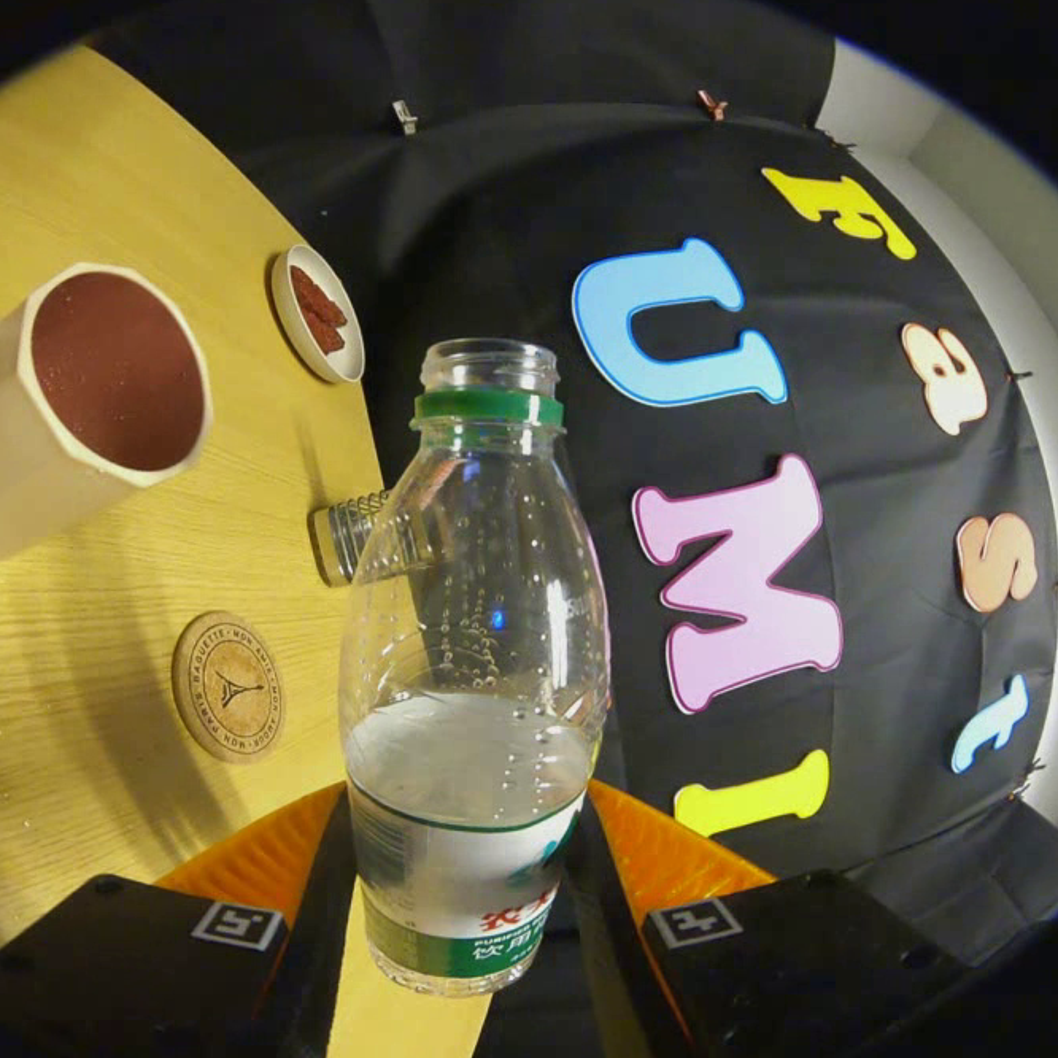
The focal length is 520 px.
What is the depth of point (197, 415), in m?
0.138
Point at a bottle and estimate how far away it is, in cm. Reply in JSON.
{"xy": [478, 615], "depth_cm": 9.4}
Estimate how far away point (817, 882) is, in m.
0.063
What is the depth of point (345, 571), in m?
0.402
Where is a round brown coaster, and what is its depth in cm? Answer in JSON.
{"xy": [224, 674], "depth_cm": 24.9}
